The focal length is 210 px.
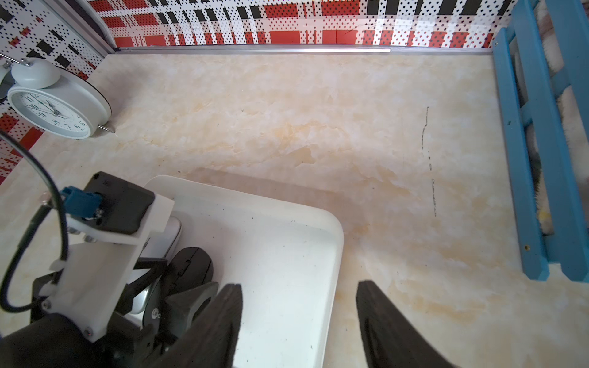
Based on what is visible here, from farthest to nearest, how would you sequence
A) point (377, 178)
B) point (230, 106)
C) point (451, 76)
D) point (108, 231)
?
1. point (230, 106)
2. point (451, 76)
3. point (377, 178)
4. point (108, 231)

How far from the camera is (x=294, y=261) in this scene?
23.9 cm

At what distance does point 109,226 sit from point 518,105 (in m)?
0.41

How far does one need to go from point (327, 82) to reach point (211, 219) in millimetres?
276

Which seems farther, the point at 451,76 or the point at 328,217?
the point at 451,76

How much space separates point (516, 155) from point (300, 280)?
0.27m

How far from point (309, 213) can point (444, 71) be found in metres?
0.29

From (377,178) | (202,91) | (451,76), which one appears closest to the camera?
(377,178)

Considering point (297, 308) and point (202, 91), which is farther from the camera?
point (202, 91)

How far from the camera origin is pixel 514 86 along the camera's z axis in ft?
0.81

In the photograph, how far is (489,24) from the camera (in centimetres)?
31.4

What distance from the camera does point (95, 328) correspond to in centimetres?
13.9

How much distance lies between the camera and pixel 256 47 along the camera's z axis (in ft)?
1.42

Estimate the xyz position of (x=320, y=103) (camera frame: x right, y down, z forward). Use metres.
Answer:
(0.042, -0.118, 0.334)

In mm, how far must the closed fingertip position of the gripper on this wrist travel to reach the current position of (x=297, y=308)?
145

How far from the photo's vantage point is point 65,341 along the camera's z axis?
5.01 inches

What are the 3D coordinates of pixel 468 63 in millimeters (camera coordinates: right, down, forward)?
(259, -164, 307)

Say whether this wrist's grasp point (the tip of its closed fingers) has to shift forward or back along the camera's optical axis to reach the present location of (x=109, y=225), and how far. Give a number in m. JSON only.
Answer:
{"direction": "forward", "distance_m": 0.048}

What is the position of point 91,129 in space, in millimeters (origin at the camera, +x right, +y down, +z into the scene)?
(-378, -91, 383)

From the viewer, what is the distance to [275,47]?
0.43m

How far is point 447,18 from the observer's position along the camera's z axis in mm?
327

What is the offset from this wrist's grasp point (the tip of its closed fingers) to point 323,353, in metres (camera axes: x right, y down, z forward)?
(0.027, 0.101, 0.100)

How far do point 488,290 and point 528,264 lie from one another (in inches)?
1.61

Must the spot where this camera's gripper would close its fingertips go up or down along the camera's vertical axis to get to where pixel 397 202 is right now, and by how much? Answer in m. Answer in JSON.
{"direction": "up", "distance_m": 0.028}

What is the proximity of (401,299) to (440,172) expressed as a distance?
5.73 inches

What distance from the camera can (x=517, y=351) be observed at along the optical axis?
17.5 centimetres

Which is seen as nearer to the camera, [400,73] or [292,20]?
[400,73]
